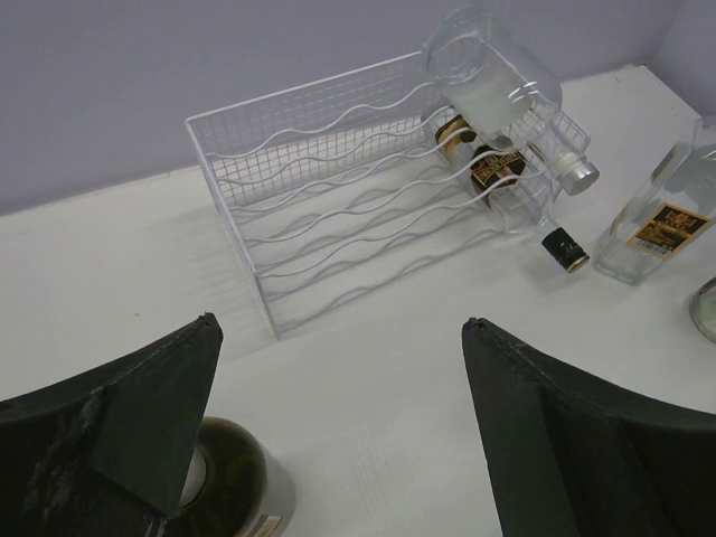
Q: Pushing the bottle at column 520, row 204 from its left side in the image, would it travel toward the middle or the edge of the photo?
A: the edge
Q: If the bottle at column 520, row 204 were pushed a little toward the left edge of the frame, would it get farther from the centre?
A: no
